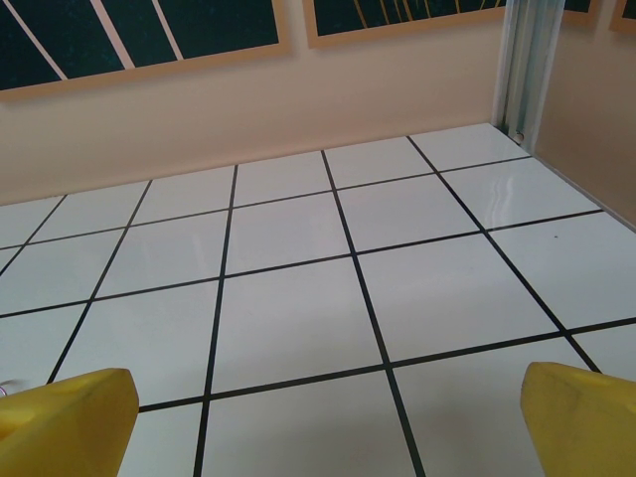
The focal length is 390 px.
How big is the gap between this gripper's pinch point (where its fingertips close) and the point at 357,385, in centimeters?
12.2

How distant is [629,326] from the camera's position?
0.21 m

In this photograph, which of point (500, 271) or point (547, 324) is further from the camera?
point (500, 271)

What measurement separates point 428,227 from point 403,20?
0.26 meters

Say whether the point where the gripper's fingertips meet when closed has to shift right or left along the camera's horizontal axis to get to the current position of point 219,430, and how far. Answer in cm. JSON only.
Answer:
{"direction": "left", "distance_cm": 5.2}

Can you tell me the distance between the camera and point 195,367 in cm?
23.0

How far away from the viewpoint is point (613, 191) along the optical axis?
1.163ft

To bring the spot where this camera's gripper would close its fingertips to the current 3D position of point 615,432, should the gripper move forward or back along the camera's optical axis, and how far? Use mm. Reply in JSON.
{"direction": "back", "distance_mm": 28}

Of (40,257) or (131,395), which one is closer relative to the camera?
(131,395)

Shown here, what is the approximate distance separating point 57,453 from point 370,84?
0.46 metres

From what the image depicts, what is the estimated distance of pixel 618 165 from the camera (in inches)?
13.76

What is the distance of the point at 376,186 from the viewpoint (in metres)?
0.37

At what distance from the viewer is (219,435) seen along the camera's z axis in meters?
0.19

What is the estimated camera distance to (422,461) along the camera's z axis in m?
0.17

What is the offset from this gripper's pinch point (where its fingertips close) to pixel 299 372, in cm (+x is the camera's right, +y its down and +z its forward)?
(-1.2, 3.7, 12.5)

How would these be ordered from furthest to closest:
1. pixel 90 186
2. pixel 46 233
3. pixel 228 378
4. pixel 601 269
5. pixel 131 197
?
pixel 90 186 → pixel 131 197 → pixel 46 233 → pixel 601 269 → pixel 228 378

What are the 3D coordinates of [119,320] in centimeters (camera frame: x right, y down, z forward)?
(-13.7, 5.4, 26.9)

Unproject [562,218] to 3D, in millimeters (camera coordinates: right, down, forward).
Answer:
(186, -19, 295)

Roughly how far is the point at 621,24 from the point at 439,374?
34.8 centimetres

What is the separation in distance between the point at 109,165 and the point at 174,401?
1.191 ft

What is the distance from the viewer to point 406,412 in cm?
19.0

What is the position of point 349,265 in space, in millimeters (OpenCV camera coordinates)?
(23, 17, 283)

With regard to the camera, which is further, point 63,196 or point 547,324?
point 63,196

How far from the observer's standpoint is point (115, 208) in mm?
407

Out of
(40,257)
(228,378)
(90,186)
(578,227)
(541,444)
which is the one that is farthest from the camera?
(90,186)

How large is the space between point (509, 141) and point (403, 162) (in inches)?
4.53

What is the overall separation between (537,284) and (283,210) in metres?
0.21
